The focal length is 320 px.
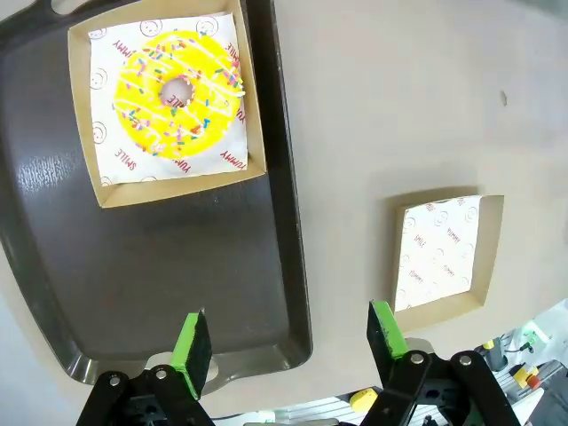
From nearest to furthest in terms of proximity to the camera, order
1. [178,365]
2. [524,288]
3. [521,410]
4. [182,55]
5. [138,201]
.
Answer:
[178,365]
[182,55]
[138,201]
[524,288]
[521,410]

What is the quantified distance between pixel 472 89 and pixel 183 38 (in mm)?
274

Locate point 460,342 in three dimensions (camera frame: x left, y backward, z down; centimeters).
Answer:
(-25.1, -38.5, 17.7)

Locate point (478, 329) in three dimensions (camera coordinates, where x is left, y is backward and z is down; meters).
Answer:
(-0.282, -0.385, 0.162)

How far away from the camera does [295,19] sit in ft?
0.756

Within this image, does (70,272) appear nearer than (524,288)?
Yes

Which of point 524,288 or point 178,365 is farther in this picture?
point 524,288

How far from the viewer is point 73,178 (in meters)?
0.241

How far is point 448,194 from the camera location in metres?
0.304

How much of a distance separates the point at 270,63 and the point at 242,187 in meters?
0.104

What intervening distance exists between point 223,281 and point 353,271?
0.129m

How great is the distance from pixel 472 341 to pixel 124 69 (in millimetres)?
524

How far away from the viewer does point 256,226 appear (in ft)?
0.917

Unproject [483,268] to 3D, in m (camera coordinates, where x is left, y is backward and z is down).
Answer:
(-0.237, -0.328, 0.060)

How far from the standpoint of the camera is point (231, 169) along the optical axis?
0.814ft

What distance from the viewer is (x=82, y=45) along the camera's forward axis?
18.6cm

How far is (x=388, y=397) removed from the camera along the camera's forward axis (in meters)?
0.081

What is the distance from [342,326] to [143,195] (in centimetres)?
24.3

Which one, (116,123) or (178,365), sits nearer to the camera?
(178,365)

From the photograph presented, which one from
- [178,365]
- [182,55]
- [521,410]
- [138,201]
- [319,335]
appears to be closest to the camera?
[178,365]

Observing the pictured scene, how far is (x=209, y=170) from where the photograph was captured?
0.248 meters

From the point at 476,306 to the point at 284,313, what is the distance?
0.237 metres

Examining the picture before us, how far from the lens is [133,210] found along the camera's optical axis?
0.258 metres
